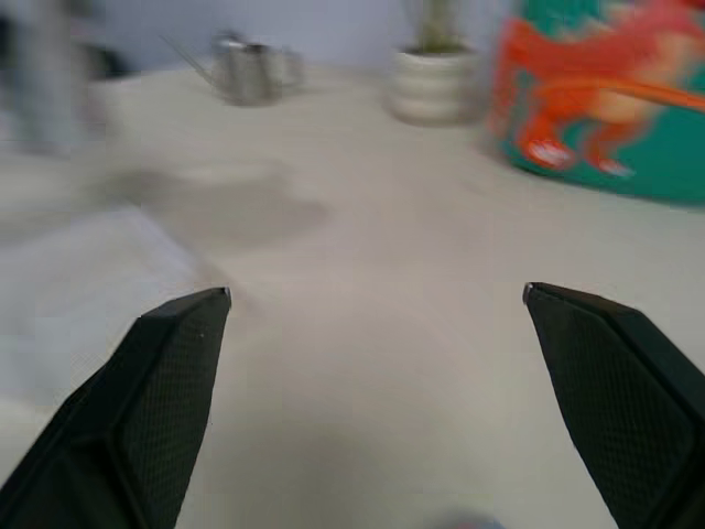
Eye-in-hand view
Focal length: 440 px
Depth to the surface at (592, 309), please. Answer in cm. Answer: Somewhere near 7.7 cm.
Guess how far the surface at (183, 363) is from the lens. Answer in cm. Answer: Roughly 7.3 cm.
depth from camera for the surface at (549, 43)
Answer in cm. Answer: Depth: 35.7 cm.
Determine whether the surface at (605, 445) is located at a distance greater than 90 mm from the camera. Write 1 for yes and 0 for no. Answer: 0
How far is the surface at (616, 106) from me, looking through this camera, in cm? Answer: The camera is 35.0 cm from the surface at (616, 106).
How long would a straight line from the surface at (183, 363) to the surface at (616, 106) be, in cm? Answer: 39.7 cm or so.
